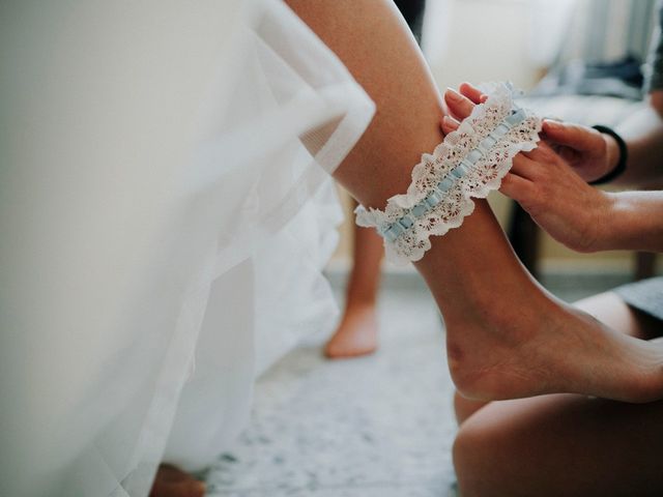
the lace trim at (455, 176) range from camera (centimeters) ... 70.0
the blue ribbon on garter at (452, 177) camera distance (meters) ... 0.700
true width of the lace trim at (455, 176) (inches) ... 2.5
